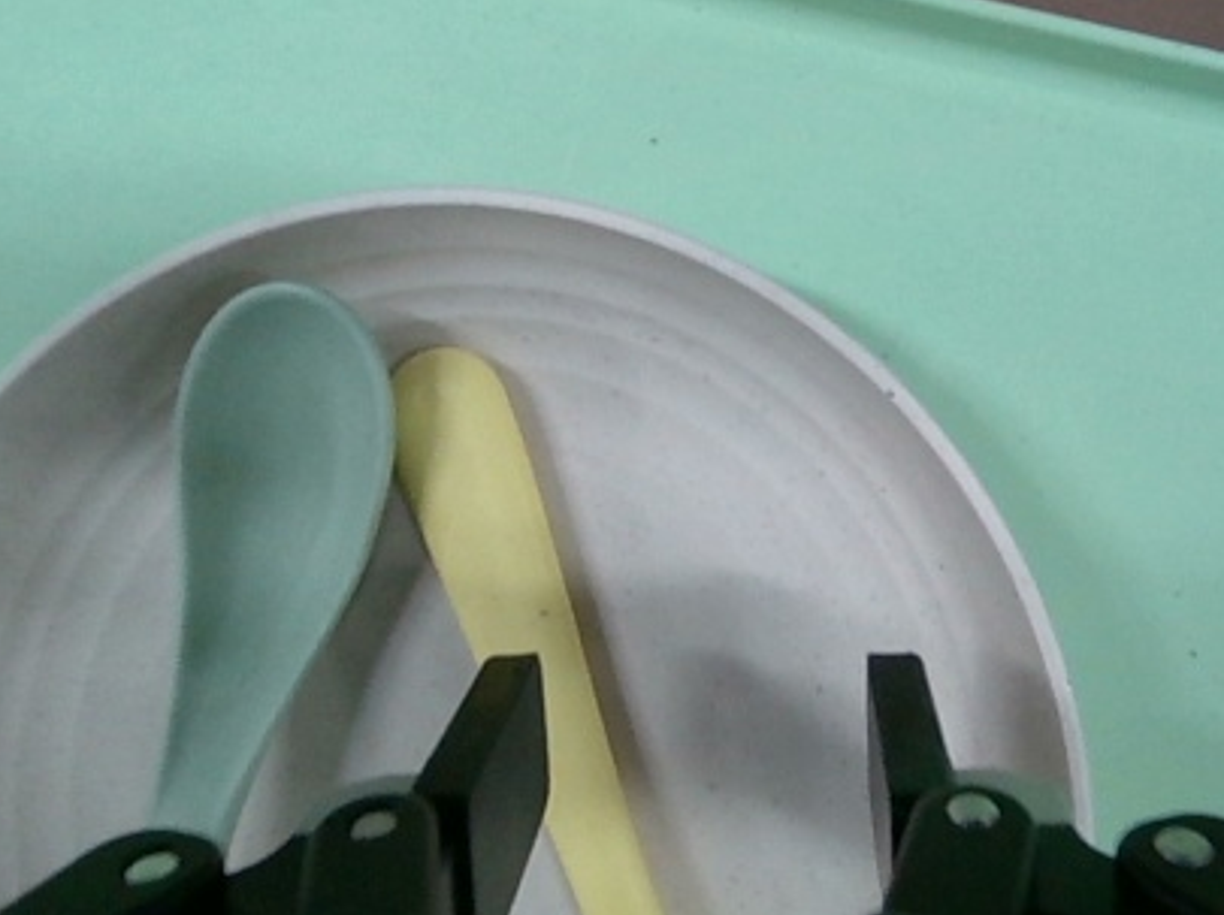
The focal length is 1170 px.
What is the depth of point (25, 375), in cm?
18.3
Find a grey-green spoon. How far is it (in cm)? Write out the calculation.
Position in the image: (258, 529)
Opposite edges: (265, 746), (293, 285)
Span in the image = sqrt((293 - 265)^2 + (746 - 285)^2) = 462 px
Actual span ≈ 7.3 cm
Distance = focal length * actual span / span in the image = 1170 * 7.3 / 462 = 18.5 cm
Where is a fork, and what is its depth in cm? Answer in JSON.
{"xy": [518, 605], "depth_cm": 19.3}
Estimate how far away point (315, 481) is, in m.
0.193
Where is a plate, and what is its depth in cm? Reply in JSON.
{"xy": [805, 560], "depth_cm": 20.0}
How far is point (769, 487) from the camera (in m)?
0.201
